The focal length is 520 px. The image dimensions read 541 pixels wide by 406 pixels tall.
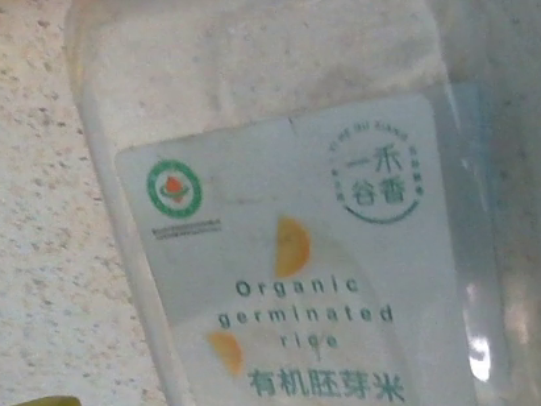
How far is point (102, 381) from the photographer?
21.2cm

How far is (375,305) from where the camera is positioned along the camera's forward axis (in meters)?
0.087

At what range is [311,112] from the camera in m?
0.083

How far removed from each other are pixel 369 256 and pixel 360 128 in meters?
0.021

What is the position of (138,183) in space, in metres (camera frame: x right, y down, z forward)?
(-0.024, -0.003, 0.100)

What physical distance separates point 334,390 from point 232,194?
42mm

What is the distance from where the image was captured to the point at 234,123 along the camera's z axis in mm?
89

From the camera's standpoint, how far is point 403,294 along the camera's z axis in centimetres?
8.5

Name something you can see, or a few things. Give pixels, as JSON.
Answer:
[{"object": "flat clear bottle", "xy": [316, 264]}]

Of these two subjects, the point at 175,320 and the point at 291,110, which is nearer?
the point at 291,110

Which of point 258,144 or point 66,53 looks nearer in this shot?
point 258,144

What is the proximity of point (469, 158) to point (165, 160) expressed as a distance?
5.3 centimetres

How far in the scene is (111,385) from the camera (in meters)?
0.210

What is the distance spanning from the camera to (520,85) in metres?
0.113

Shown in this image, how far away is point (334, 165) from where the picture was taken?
8.3cm

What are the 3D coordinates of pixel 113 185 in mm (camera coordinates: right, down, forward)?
(-29, -3, 102)

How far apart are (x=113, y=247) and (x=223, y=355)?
0.306ft

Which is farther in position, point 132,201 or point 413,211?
point 132,201
